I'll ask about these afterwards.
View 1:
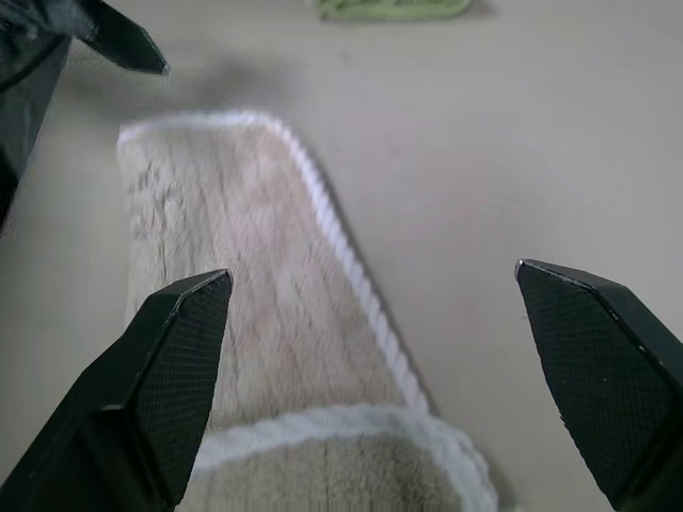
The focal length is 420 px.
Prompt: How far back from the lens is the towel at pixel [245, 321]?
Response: Around 7.3 inches

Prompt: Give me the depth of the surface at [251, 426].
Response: Around 6.1 inches

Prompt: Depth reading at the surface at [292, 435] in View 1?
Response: Around 6.0 inches

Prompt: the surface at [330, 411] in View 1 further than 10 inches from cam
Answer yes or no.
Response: No

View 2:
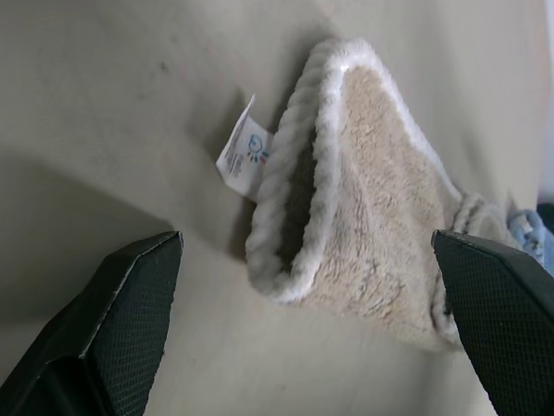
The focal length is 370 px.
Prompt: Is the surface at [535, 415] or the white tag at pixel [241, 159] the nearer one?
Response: The surface at [535, 415]

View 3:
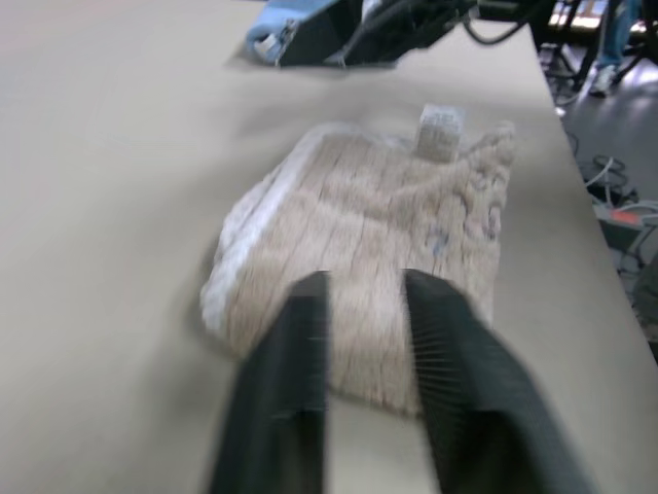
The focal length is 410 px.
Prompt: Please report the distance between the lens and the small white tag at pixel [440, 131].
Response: Around 9.0 inches

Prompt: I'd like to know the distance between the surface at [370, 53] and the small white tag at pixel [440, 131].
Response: Around 2.4 inches

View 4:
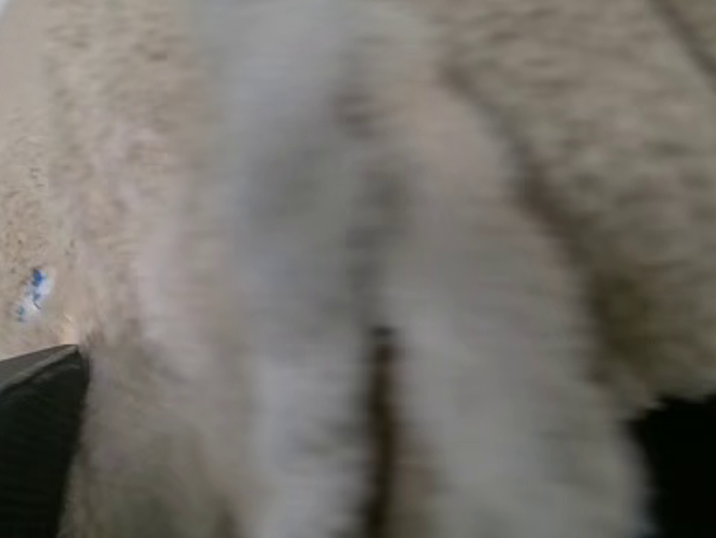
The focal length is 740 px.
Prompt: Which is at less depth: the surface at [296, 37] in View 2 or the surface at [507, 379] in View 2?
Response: The surface at [507, 379] in View 2

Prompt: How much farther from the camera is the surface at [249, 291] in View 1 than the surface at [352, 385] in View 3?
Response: 1.9 inches

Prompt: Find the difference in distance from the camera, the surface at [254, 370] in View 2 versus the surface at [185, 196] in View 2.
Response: Around 0.9 inches

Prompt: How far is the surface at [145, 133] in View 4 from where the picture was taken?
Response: Around 3.2 inches

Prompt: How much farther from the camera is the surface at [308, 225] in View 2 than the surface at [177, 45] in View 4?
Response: 1.2 inches

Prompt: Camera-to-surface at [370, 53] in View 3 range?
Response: Around 8.9 inches

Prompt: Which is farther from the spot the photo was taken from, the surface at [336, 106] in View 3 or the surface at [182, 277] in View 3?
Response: The surface at [336, 106] in View 3

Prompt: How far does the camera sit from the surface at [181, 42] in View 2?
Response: Around 3.9 inches

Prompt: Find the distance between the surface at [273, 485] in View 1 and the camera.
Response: Around 5.6 inches

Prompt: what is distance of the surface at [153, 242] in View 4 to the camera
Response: Around 3.2 inches

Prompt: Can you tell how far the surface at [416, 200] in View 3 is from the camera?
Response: Around 7.9 inches

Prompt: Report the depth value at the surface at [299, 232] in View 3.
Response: Around 7.1 inches

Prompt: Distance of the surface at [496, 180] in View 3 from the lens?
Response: Around 7.8 inches

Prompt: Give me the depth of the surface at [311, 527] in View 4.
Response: Around 2.4 inches

